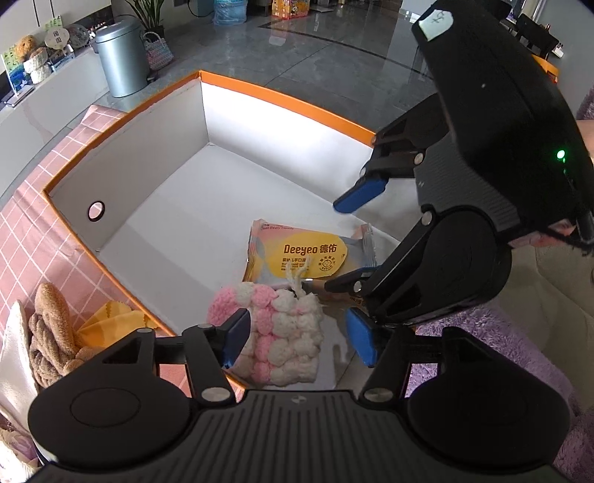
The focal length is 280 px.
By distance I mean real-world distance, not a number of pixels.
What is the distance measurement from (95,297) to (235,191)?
7.09 inches

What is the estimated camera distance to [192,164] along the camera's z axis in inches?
11.54

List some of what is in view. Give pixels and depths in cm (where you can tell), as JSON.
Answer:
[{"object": "yellow Deeyeo label", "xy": [310, 252]}, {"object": "purple fluffy mat", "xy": [495, 331], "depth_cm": 22.5}, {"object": "yellow cloth", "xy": [111, 323], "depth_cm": 19.4}, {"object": "pink checked cloth", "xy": [30, 253]}, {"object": "grey bin", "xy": [121, 60], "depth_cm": 86.9}]

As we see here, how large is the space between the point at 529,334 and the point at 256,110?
0.395 meters

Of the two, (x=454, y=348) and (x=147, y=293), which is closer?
(x=454, y=348)

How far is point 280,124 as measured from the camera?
0.257 meters

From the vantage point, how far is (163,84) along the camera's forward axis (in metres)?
1.104

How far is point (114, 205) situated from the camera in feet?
0.758

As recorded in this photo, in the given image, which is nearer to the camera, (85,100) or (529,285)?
(529,285)

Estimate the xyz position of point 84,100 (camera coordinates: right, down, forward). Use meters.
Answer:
(-1.094, -0.753, 0.943)

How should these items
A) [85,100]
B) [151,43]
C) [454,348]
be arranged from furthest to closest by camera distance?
[151,43] > [85,100] > [454,348]

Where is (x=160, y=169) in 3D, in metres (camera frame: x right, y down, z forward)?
(-0.151, -0.086, 0.269)

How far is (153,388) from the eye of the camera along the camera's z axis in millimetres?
55

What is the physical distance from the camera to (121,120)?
0.634ft

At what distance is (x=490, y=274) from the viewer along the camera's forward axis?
0.297 ft

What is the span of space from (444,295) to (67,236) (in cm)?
35.2

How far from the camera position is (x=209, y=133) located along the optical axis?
0.315 m

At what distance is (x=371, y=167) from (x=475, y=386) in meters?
0.168
